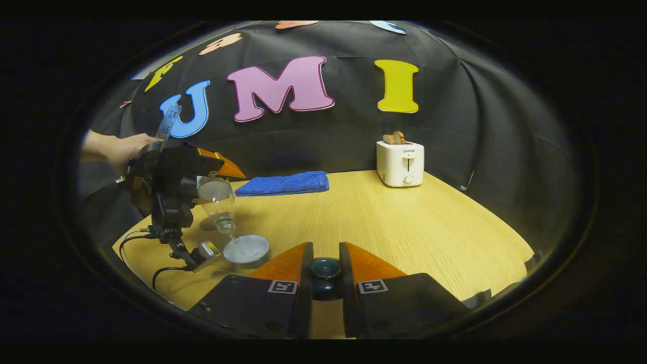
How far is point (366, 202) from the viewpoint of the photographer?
466 mm

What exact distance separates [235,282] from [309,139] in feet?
2.162

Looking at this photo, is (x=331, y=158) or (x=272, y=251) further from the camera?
(x=331, y=158)

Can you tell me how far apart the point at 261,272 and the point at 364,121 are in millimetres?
670

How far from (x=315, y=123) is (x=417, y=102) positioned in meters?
0.451

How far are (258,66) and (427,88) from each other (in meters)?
0.731

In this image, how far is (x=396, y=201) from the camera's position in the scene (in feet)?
1.459

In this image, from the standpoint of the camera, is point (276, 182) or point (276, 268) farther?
point (276, 182)

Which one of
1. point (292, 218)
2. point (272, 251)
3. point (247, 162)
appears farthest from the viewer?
point (247, 162)

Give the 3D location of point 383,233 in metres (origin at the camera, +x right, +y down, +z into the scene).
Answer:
(0.126, 0.122, 0.318)

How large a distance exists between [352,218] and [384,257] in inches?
6.34

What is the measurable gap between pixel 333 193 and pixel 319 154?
23.3 centimetres

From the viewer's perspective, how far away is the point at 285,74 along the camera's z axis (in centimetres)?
52.3

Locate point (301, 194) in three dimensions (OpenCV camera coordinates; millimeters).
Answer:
(-77, 50, 588)

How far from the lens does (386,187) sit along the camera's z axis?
554mm

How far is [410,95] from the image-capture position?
0.535m

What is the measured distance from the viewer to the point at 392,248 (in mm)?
270

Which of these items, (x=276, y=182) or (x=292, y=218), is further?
(x=276, y=182)

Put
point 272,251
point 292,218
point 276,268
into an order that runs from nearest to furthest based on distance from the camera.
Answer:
1. point 276,268
2. point 272,251
3. point 292,218

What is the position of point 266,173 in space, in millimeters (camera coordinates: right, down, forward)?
(-262, -44, 743)

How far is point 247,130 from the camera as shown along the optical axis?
63.4 cm

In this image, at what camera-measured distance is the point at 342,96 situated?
0.569 metres

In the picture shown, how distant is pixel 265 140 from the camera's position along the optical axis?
66.3cm
